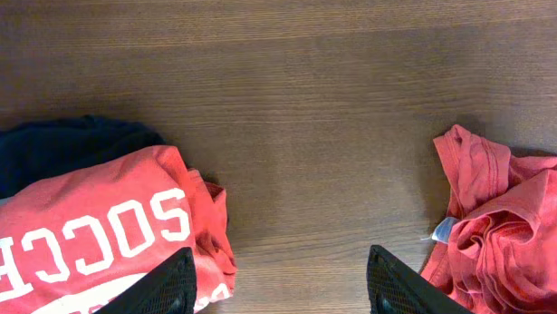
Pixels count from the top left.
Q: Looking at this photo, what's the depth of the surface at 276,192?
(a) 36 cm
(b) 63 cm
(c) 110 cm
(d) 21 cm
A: (a) 36 cm
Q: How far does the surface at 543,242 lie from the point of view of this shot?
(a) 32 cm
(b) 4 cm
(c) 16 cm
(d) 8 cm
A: (a) 32 cm
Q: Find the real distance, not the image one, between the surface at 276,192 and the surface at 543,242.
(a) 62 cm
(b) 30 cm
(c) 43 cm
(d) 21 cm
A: (b) 30 cm
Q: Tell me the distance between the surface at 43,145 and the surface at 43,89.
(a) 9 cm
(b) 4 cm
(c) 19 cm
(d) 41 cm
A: (a) 9 cm
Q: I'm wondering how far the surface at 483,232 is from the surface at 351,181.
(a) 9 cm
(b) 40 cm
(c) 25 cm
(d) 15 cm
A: (d) 15 cm
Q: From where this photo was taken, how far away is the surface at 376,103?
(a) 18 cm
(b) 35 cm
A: (b) 35 cm
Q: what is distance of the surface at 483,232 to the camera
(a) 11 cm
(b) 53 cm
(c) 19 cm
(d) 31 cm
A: (d) 31 cm
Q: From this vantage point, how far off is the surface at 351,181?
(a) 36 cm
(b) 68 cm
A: (a) 36 cm
